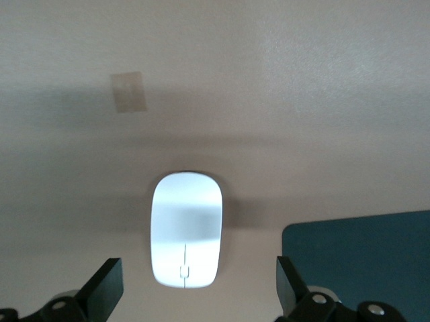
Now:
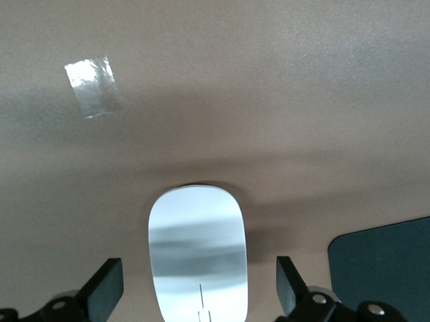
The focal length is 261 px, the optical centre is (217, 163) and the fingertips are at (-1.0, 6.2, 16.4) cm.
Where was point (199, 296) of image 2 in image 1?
[183, 253]
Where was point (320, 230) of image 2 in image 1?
[278, 218]
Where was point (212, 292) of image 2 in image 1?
[193, 252]
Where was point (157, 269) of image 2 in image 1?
[155, 233]
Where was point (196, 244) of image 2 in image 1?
[187, 216]
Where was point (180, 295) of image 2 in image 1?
[168, 250]
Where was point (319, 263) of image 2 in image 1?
[275, 243]
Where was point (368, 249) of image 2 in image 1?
[311, 237]
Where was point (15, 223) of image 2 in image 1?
[49, 184]
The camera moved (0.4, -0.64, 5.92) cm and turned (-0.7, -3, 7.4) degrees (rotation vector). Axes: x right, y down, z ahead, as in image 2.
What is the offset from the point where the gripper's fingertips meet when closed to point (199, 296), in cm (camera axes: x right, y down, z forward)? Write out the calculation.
In image 1: (183, 253)
Lens distortion: small
Corrected for the turn = (183, 253) rotated by (0.7, 3, -7.4) degrees = (208, 252)
Parallax in y = 252 − 296 = -44 px
Pixels from centre = 252 − 163 = 89 px
Depth = (focal length × move down − pixels from centre × move ahead) ÷ parallax = (261 × (-0.64) − 89 × 5.92) ÷ (-44) = (-167.04 − 526.88) ÷ (-44) = -693.92 ÷ (-44) = 15.8 cm
Right of the camera = (x − centre x) × depth ÷ focal length = (199 − 217) × 15.8 ÷ 261 = -1.1 cm
Down from the camera = (y − centre y) × depth ÷ focal length = (296 − 163) × 15.8 ÷ 261 = 8.1 cm
Offset = (right, down, depth) − fingertips = (-1.1, 8.1, 15.8) − (-1.0, 6.2, 16.4) = (-0.1, 1.9, -0.6) cm
Between the fingers? maybe
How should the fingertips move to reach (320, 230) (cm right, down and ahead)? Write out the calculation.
In image 1: (278, 218)
Lens distortion: small
Corrected for the turn = (278, 218) rotated by (0.7, 3, -7.4) degrees = (299, 206)
Parallax in y = 206 − 230 = -24 px
Pixels from centre = 206 − 163 = 43 px
Depth = (focal length × move down − pixels from centre × move ahead) ÷ parallax = (261 × (-0.64) − 43 × 5.92) ÷ (-24) = (-167.04 − 254.56) ÷ (-24) = -421.6 ÷ (-24) = 17.6 cm
Right of the camera = (x − centre x) × depth ÷ focal length = (320 − 217) × 17.6 ÷ 261 = 6.9 cm
Down from the camera = (y − centre y) × depth ÷ focal length = (230 − 163) × 17.6 ÷ 261 = 4.5 cm
Offset = (right, down, depth) − fingertips = (6.9, 4.5, 17.6) − (-1.0, 6.2, 16.4) = (7.9, -1.7, 1.2) cm
Between the fingers? no
